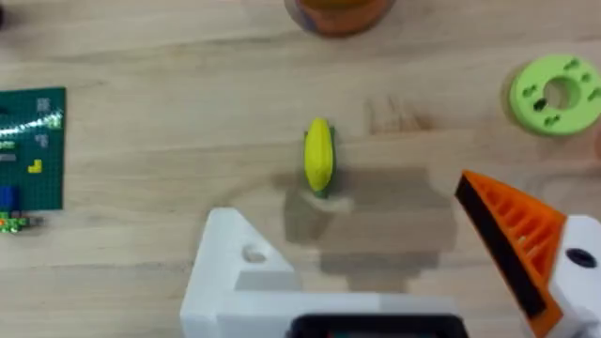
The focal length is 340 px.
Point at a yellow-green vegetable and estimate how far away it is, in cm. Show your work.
Pixel: (319, 154)
Edges: (319, 118), (319, 197)
Span in pixels = 197 - 118 = 79 px
Actual span ≈ 9.2 cm
Distance from the camera = focal length × actual span / span in pixels = 340 × 9.2 / 79 = 39.6 cm
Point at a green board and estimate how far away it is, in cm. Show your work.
Pixel: (32, 154)
Edges: (32, 89), (32, 210)
Span in pixels = 210 - 89 = 121 px
Actual span ≈ 16.1 cm
Distance from the camera = focal length × actual span / span in pixels = 340 × 16.1 / 121 = 45.2 cm
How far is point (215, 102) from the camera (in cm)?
42.8
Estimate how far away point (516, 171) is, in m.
0.38
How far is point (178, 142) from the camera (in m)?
0.43
